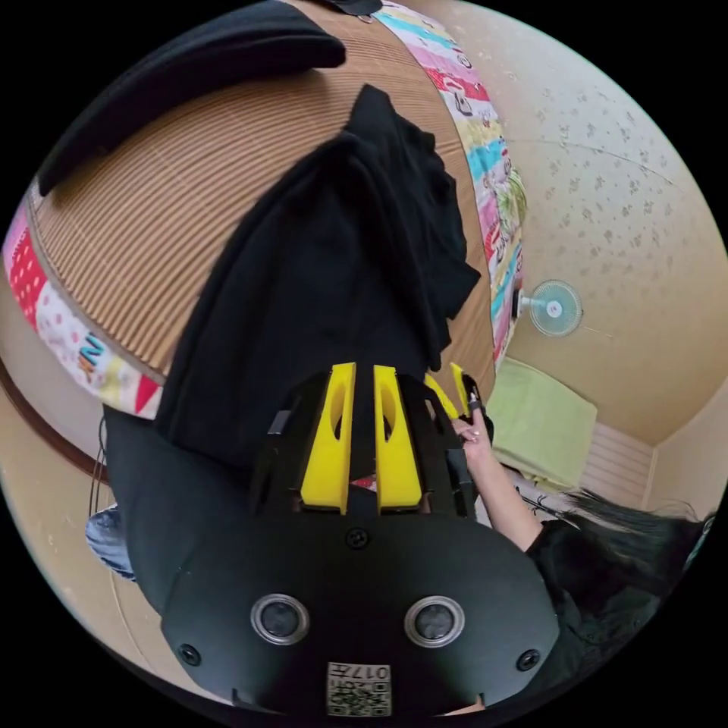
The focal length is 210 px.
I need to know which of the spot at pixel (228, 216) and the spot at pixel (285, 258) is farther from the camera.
The spot at pixel (285, 258) lies farther out.
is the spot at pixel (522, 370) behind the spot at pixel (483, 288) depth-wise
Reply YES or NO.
YES
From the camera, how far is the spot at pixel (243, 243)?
Depth: 17.8cm.
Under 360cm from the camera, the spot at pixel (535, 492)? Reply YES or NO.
YES
